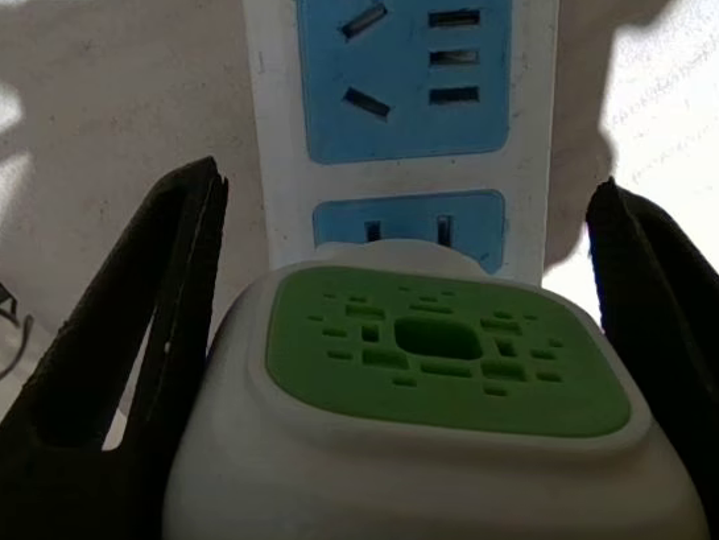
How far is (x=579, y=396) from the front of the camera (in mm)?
83

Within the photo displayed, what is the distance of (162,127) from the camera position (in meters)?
0.185

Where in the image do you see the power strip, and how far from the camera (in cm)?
[399, 40], 14.5 cm

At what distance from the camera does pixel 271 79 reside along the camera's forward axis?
14.4 cm

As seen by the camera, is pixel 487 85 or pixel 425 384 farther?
pixel 487 85

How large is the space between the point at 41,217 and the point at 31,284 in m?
0.020

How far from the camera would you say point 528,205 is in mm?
159

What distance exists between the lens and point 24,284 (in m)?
0.208

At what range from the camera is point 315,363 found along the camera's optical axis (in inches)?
3.26

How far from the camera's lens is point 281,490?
0.072 metres

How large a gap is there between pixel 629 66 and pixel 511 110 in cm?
4.5

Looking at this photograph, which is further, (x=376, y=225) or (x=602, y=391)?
(x=376, y=225)

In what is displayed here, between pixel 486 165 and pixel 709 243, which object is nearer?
pixel 486 165

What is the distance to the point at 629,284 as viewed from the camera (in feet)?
0.376

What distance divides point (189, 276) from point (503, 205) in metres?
0.071

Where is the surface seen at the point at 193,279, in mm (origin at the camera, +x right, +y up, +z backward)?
(-21, -1, -106)

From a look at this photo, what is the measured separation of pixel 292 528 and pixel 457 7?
0.102 meters

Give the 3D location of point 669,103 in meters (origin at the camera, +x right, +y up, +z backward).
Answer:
(0.068, 0.037, -0.188)
